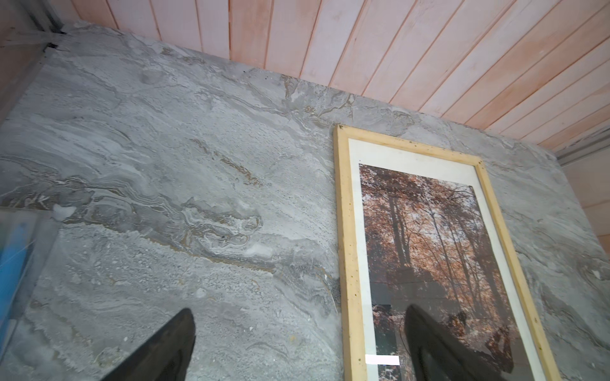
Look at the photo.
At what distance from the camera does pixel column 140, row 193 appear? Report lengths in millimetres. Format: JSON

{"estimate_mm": 275}

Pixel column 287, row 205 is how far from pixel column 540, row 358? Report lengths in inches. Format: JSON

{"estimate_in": 17.6}

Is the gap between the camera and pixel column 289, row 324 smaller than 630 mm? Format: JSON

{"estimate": true}

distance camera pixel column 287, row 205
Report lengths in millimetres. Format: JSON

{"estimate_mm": 322}

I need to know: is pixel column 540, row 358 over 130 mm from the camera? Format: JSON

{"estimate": true}

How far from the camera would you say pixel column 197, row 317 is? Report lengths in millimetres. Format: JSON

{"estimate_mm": 242}

